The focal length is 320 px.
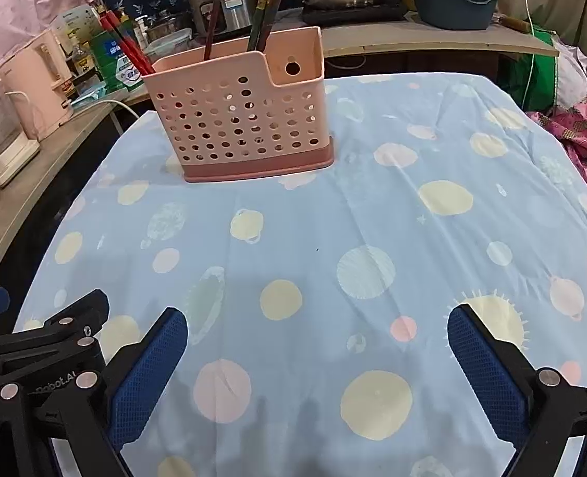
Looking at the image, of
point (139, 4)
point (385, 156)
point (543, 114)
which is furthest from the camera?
point (139, 4)

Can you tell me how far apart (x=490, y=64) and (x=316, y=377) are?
849mm

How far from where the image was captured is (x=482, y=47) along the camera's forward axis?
0.521 m

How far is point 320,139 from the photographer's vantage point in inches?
13.21

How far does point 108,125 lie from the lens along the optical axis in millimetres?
673

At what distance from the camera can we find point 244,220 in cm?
31.7

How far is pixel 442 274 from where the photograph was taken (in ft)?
0.769

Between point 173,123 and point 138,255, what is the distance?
148 millimetres

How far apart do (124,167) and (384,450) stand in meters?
0.487

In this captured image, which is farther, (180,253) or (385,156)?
(385,156)

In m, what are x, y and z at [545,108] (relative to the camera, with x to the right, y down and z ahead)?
(0.696, -0.356, 0.644)

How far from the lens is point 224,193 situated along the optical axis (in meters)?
0.351

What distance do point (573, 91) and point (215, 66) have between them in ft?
2.983

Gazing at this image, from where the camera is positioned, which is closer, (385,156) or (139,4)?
(385,156)

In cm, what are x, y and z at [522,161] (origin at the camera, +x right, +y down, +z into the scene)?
(26.2, -8.6, 29.7)

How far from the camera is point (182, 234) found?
0.323 metres

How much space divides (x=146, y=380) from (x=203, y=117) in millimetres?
292

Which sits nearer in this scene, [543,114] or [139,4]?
[543,114]

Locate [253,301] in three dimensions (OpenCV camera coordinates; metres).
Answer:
(-0.033, 0.051, 0.257)

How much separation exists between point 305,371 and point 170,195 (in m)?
0.263

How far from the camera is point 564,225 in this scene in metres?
0.230

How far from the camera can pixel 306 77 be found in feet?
1.080

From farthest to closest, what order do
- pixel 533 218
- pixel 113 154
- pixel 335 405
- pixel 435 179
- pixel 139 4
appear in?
pixel 139 4 > pixel 113 154 > pixel 435 179 > pixel 533 218 > pixel 335 405
